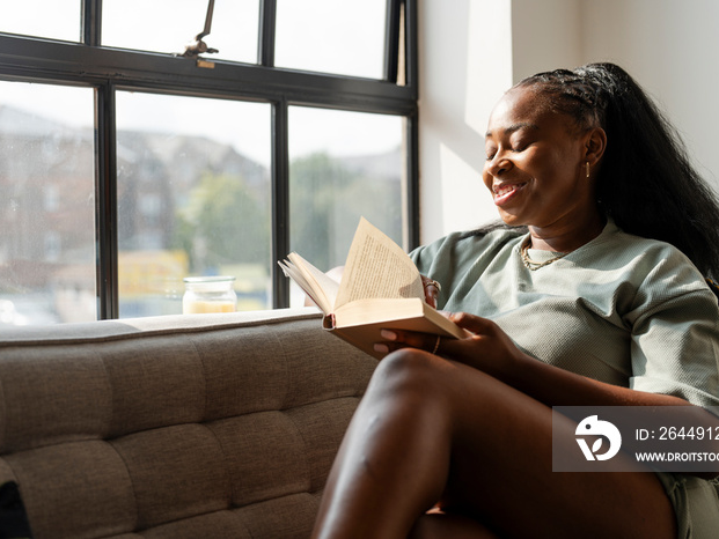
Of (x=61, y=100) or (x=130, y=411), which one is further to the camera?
(x=61, y=100)

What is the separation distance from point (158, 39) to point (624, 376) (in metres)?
1.60

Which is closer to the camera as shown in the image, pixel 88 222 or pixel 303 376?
pixel 303 376

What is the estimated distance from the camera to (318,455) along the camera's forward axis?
147cm

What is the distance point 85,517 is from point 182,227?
1255mm

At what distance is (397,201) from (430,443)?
191cm

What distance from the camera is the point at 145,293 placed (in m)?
2.19

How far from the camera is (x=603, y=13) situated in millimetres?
2696

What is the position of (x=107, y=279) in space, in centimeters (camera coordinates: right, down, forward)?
(-68, 3, 210)

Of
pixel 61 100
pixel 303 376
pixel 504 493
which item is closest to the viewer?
pixel 504 493

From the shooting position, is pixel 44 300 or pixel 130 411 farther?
pixel 44 300

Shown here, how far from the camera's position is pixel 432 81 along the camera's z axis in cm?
277

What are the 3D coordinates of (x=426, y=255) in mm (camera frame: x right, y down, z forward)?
(151, -32, 1737)

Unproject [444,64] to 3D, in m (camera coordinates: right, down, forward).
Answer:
(0.30, -0.72, 2.73)

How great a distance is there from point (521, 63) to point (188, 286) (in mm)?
1356

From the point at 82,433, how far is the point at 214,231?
3.98 ft

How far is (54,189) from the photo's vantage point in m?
2.06

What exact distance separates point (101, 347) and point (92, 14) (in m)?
1.16

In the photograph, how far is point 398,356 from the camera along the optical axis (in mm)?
1082

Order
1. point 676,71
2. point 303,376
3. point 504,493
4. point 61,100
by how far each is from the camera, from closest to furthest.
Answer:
point 504,493
point 303,376
point 61,100
point 676,71

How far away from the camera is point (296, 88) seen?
2.47m

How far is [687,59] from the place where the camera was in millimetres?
2461

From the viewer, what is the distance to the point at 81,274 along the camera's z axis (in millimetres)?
2100
